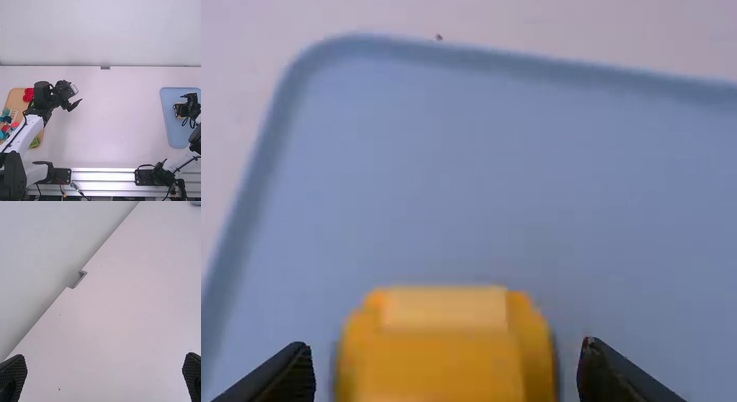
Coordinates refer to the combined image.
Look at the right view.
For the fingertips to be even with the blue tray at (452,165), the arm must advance 95mm.
